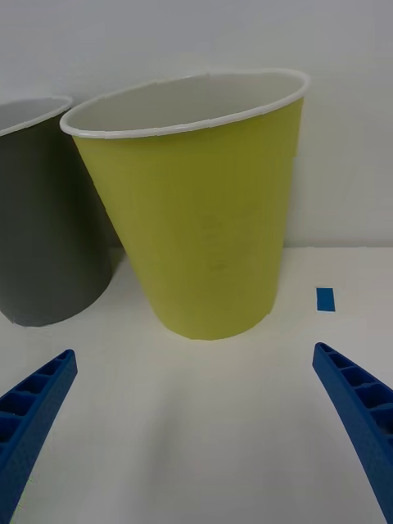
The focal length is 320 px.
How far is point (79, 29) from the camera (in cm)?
34.1
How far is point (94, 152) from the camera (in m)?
0.224
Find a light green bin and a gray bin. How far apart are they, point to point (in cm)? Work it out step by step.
Light green bin: at (205, 205), depth ≈ 23.6 cm
Gray bin: at (41, 221), depth ≈ 32.8 cm
Difference across the image ≈ 16.6 cm
Depth difference = 32.8 - 23.6 = 9.2 cm
Total distance = √(difference across the image² + depth difference²) = √(16.6² + 9.2²) = 19.0 cm
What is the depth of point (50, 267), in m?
0.360
